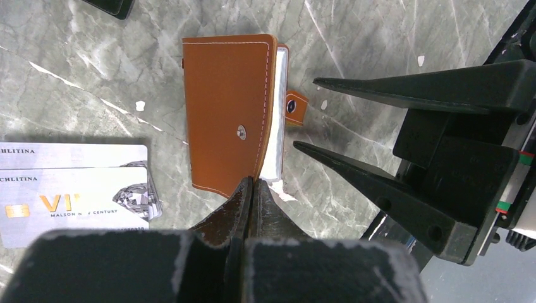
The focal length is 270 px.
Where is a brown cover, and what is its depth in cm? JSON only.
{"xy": [294, 117], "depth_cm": 21.7}
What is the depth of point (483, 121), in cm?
14.8
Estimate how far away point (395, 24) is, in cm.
23.0
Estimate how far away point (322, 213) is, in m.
0.27
